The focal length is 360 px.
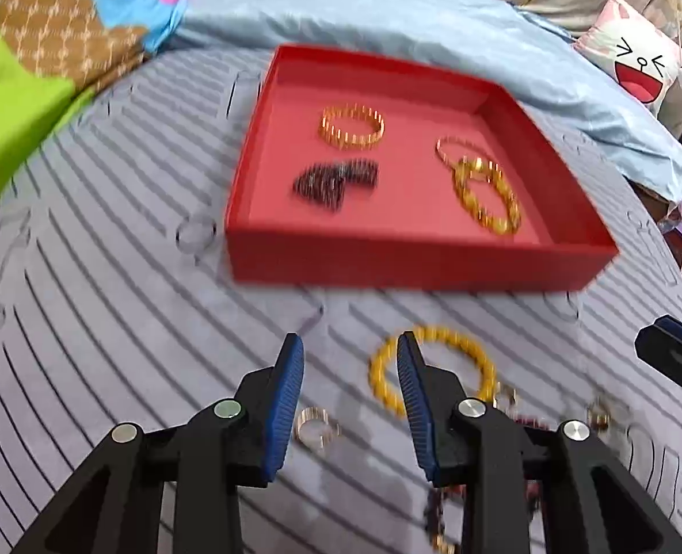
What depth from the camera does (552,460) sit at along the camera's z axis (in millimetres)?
64

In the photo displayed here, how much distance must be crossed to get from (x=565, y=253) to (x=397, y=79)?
0.797 feet

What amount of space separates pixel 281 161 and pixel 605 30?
124.3 cm

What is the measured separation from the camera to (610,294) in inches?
8.94

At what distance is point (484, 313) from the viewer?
0.201 m

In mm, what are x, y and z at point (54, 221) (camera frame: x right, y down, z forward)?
(-199, -34, 184)

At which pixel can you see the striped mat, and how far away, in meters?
(117, 336), 0.157 meters

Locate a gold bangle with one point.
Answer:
[353,125]

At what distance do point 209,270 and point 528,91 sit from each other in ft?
1.737

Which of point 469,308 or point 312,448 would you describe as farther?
point 469,308

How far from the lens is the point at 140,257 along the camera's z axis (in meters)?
0.185

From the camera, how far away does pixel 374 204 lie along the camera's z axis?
237 millimetres

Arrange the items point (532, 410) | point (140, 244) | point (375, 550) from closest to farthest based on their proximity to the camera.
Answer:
point (375, 550)
point (532, 410)
point (140, 244)

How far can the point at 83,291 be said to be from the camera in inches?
6.49

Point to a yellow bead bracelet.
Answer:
[488, 376]

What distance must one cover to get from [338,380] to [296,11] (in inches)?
19.00

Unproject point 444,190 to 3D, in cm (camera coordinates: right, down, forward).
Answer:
(8.0, -6.6, 25.8)

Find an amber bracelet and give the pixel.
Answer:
(486, 195)

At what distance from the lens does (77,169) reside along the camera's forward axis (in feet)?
0.699

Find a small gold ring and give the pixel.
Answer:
[315,426]

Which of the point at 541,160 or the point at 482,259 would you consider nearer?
the point at 482,259

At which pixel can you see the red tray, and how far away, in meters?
(406,267), 0.176 meters

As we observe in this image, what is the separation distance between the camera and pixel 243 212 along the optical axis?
0.185 m
